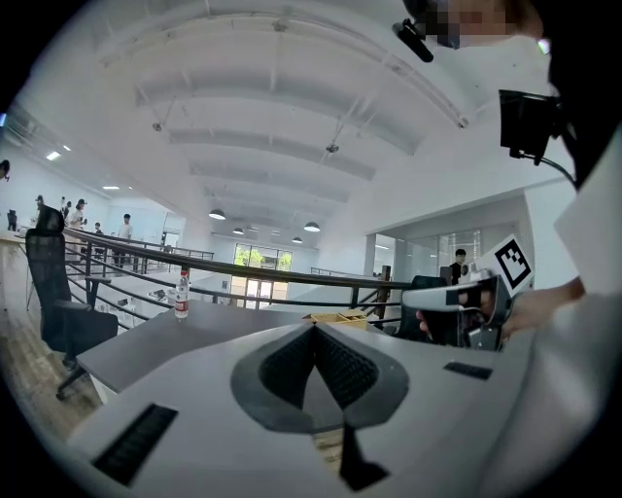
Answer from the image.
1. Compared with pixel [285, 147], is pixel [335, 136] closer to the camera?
yes
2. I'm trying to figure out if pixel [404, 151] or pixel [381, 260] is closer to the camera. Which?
pixel [404, 151]
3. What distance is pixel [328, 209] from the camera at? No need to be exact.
about 556 centimeters
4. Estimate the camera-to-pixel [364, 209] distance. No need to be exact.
about 399 centimeters
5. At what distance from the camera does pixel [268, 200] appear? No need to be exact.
about 526 centimeters
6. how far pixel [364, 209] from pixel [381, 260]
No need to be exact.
about 184 centimeters
